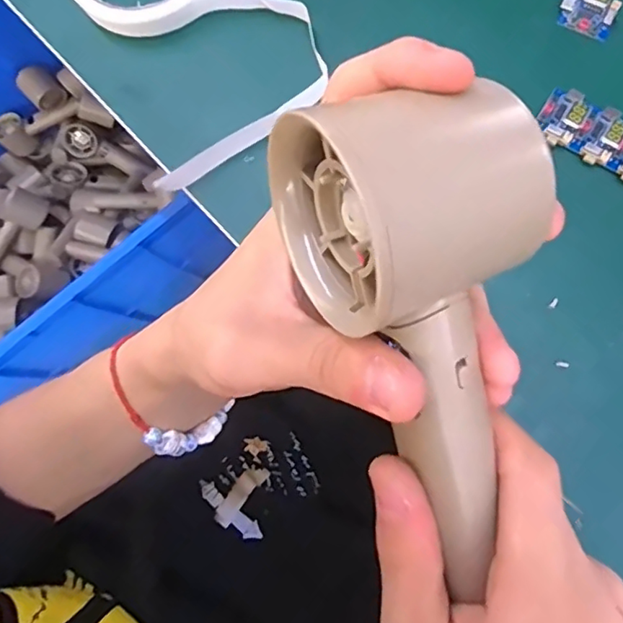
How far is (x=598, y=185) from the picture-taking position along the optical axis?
0.904 feet

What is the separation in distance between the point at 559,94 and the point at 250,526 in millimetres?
327

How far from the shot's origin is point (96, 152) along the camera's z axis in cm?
97.7

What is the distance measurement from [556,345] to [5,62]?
3.190 feet

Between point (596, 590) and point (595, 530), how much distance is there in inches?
4.58

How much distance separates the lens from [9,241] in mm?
944

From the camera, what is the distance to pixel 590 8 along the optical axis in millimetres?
282

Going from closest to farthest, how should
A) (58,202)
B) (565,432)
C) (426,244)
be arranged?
(426,244) → (565,432) → (58,202)

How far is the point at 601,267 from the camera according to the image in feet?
0.894

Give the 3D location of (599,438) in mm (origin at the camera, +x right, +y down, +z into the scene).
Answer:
(138, 60, 261)

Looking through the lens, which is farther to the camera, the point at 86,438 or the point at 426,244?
the point at 86,438

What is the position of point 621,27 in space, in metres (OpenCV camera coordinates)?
(0.174, -0.159, 0.282)

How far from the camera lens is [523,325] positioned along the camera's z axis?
0.275 metres

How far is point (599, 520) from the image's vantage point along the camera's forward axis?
0.257 m

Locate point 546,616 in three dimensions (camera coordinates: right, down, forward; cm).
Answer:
(6.1, 7.8, 14.7)

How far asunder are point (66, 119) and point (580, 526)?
1005mm

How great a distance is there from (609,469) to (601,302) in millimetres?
80

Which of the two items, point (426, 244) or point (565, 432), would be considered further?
point (565, 432)

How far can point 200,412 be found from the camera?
0.270 m

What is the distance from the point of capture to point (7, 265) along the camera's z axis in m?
0.968

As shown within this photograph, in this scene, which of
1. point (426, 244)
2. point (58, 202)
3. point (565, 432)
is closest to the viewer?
point (426, 244)

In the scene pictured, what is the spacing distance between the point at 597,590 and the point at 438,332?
8.6 cm
